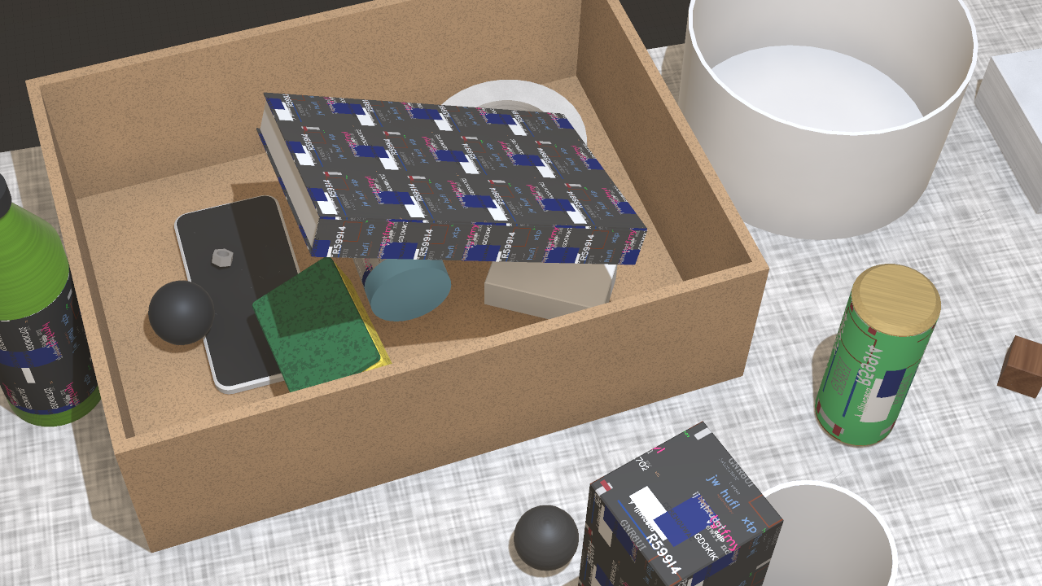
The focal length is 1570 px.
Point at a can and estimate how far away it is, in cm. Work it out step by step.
Pixel: (877, 353)
Opposite edges: (835, 341), (917, 368)
Apparent size = √((917 − 835)² + (368 − 341)²) = 86 px
Real size ≈ 5.1 cm
Depth = focal length × real size / apparent size = 1570 × 5.1 / 86 = 93.1 cm
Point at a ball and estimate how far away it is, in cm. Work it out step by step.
Pixel: (181, 312)
Opposite edges: (148, 312), (213, 312)
Apparent size = 213 − 148 = 65 px
Real size ≈ 4.2 cm
Depth = focal length × real size / apparent size = 1570 × 4.2 / 65 = 101.4 cm
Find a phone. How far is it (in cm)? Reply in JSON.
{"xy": [238, 283], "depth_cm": 107.4}
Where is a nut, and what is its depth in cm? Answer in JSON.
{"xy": [222, 257], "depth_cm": 107.3}
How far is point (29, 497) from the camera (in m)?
0.986
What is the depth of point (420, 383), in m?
0.921
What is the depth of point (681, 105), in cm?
113.8
